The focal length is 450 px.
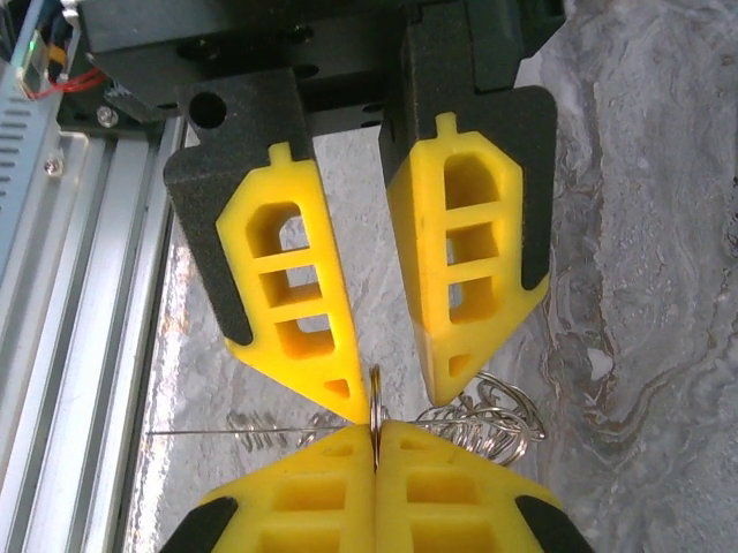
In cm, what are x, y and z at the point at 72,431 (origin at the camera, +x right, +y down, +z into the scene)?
(-17.1, 8.9, 25.6)

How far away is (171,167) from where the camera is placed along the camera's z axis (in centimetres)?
7.8

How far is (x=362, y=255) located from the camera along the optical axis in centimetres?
31.3

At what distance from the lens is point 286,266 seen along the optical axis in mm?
86

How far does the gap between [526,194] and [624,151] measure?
34.9cm

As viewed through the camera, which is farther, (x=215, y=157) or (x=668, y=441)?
(x=668, y=441)

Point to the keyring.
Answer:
(375,398)

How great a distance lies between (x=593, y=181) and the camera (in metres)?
0.357

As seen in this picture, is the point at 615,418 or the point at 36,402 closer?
the point at 36,402

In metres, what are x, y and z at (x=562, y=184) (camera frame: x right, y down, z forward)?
(0.150, -0.072, 0.352)

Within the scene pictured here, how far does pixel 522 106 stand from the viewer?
0.263 feet

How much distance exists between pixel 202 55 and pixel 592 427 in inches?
12.03

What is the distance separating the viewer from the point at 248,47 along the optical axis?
76 millimetres

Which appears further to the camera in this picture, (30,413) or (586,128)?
(586,128)

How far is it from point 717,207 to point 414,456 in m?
0.406

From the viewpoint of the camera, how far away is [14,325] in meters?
0.272

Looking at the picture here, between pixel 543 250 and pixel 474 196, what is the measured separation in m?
0.018

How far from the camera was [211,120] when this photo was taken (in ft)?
0.266
